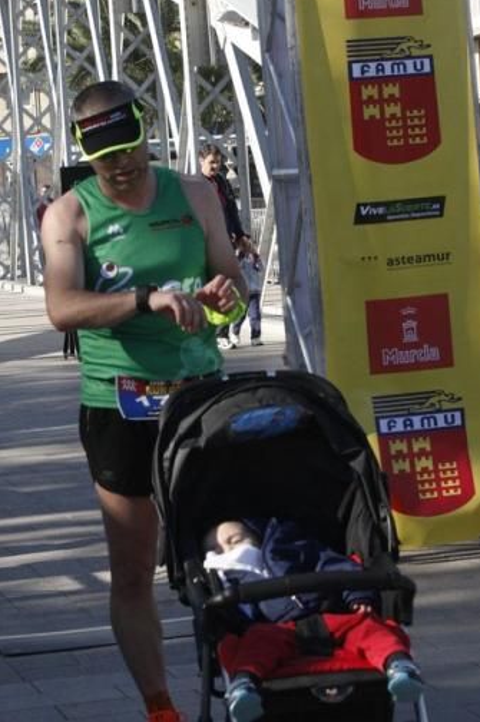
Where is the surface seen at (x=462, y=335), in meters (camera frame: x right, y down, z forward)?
(1.08, -0.12, 16.56)

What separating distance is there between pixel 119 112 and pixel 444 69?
6.11 meters

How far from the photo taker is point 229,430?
9878 mm

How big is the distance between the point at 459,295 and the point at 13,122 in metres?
53.8

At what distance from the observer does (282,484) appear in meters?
10.2

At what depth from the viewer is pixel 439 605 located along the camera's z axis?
48.6ft

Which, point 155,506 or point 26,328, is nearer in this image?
point 155,506

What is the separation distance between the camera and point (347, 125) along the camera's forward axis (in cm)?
1616

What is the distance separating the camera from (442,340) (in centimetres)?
1653

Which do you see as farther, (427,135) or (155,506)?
(427,135)

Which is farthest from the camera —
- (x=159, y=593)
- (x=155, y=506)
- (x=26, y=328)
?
(x=26, y=328)

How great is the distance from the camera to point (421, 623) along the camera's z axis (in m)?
14.2

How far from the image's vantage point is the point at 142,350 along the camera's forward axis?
34.9 feet

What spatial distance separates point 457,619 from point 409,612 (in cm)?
509

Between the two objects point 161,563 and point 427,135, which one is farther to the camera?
point 427,135

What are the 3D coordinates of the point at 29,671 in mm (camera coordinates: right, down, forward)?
(-835, 1229, 13452)

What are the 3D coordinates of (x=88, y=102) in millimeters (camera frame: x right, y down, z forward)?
(-473, -805, 10582)

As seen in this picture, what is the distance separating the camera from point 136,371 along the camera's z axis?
1062cm

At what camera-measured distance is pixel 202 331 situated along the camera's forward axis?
35.1 ft

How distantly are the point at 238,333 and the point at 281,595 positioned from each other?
3001 cm

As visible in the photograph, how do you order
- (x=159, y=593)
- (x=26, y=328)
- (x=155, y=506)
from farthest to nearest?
1. (x=26, y=328)
2. (x=159, y=593)
3. (x=155, y=506)

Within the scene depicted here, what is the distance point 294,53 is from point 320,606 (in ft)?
23.3

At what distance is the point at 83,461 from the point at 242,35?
30.2 metres
